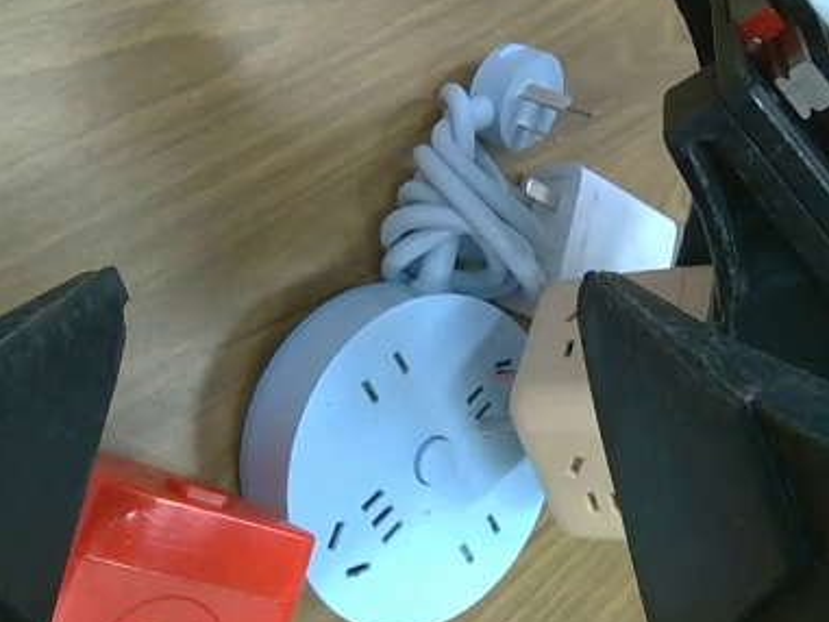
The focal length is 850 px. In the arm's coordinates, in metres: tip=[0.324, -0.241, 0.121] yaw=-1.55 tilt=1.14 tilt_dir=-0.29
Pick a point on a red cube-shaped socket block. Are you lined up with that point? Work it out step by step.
Red cube-shaped socket block: pixel (162, 607)
Spot straight below the gripper: (149, 305)
Gap right in the image ≈ -0.013 m
Gap up in the image ≈ -0.064 m
Image right, in the arm's axes = (cos(yaw), sin(yaw)) = (cos(-1.55), sin(-1.55)) = (0.021, -1.000)
Image up, in the arm's axes = (-sin(yaw), cos(yaw)) = (1.000, 0.021)
Move = gap right × image right + gap up × image up = -0.013 × (0.021, -1.000) + (-0.064) × (1.000, 0.021) = (-0.064, 0.012) m
New position = tip + move = (0.324, -0.241) + (-0.064, 0.012) = (0.260, -0.229) m
Length of the move = √((-0.064)² + 0.012²) = 0.065 m
Lined up (within 0.02 m)? 0.065 ≥ 0.02, so no
